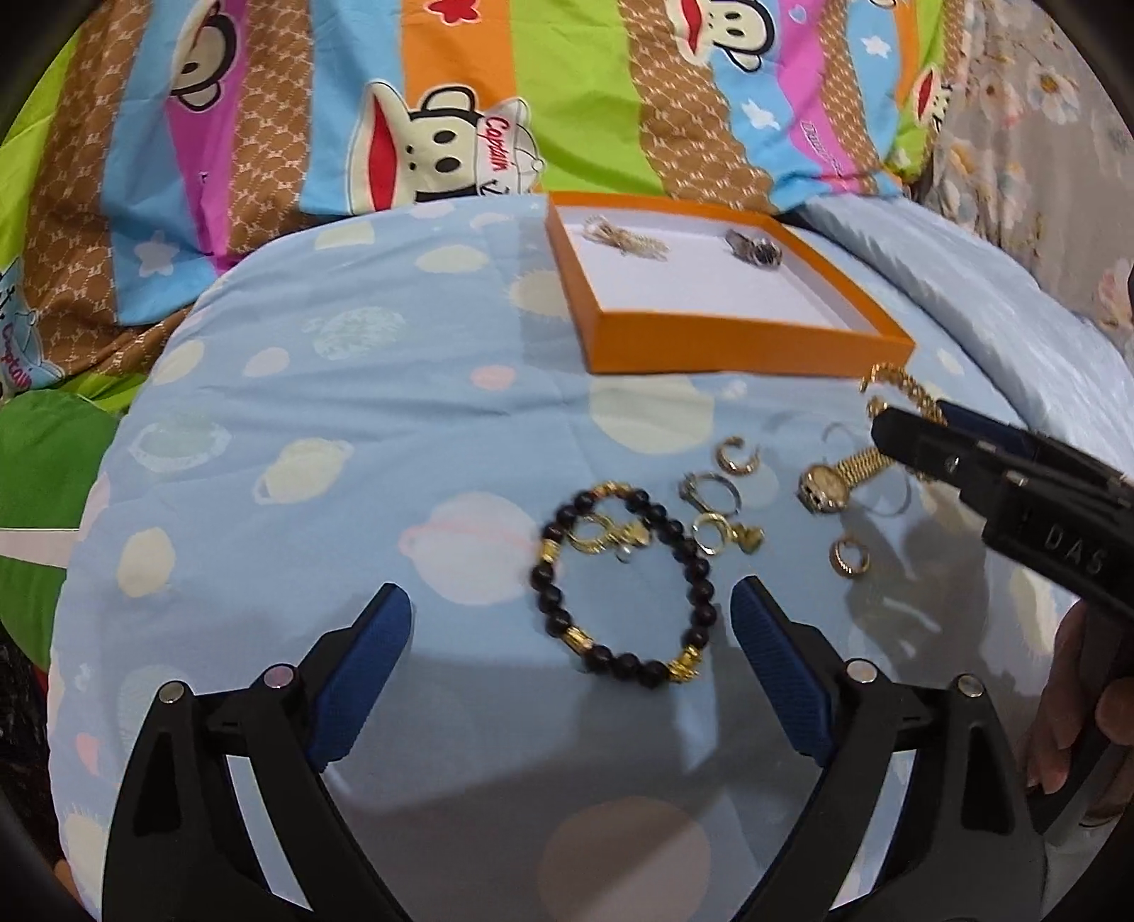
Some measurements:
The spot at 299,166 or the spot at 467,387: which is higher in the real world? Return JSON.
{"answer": "spot at 299,166"}
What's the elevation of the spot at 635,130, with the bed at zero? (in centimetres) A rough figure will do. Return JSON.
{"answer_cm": 6}
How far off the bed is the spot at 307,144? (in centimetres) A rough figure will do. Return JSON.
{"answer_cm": 7}
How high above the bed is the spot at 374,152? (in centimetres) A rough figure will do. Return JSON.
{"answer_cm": 5}
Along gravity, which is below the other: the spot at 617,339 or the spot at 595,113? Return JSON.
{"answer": "spot at 617,339"}
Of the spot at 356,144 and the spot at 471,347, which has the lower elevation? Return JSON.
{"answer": "spot at 471,347"}
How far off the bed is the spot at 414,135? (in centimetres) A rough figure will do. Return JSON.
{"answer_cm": 6}
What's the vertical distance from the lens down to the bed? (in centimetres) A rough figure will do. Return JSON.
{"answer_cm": 13}
